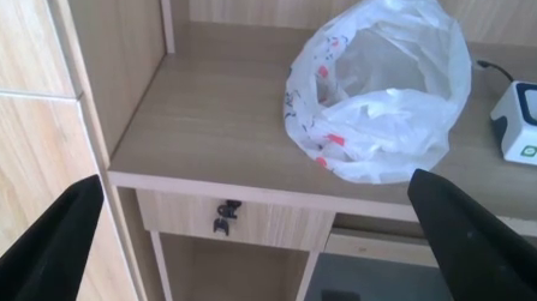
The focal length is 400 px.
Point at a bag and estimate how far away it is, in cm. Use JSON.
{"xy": [346, 122], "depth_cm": 46.1}
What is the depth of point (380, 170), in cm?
50.8
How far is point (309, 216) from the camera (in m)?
0.560
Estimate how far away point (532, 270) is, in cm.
8.7
